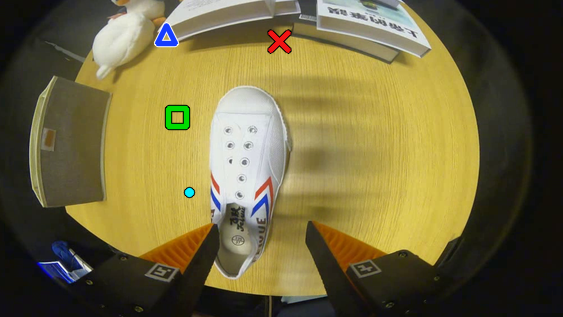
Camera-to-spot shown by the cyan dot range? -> 230 millimetres.
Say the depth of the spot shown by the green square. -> 237 millimetres.
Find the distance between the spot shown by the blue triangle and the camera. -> 169 millimetres.
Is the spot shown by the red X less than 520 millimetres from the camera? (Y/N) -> Y.
